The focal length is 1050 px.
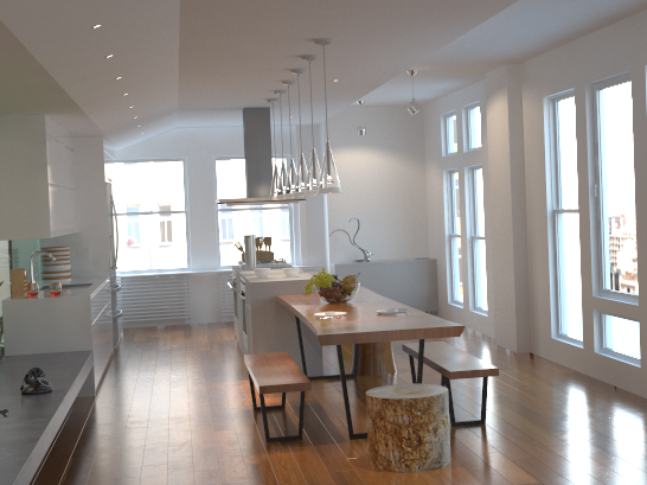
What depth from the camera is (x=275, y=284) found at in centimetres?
904

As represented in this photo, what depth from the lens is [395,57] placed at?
7.71 metres

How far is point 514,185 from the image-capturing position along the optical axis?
9744 mm

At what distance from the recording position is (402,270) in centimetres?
1318

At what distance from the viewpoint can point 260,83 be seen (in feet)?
29.8

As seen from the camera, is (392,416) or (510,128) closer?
(392,416)

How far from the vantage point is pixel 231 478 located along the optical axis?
5754 millimetres

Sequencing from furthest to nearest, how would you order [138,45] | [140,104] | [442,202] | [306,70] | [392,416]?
1. [442,202]
2. [140,104]
3. [306,70]
4. [138,45]
5. [392,416]

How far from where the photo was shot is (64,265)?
1028cm

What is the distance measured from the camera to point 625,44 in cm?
738

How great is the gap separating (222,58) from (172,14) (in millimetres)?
1802

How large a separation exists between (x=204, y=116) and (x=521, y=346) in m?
4.64

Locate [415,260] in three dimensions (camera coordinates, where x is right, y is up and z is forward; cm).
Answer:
(116, -22, 1320)

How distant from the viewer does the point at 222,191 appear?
13944 mm

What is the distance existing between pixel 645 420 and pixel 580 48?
123 inches

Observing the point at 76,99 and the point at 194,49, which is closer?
the point at 194,49

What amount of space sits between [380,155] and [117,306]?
3.81m

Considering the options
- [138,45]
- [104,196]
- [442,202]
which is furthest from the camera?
[442,202]

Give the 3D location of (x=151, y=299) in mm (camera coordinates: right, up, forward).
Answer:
(-2204, -730, 13727)

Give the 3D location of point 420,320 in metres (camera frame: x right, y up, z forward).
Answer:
(0.61, -0.49, 6.63)

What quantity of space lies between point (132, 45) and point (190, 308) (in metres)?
7.76

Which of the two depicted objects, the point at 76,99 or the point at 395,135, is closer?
the point at 76,99

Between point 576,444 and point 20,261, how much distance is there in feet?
18.5
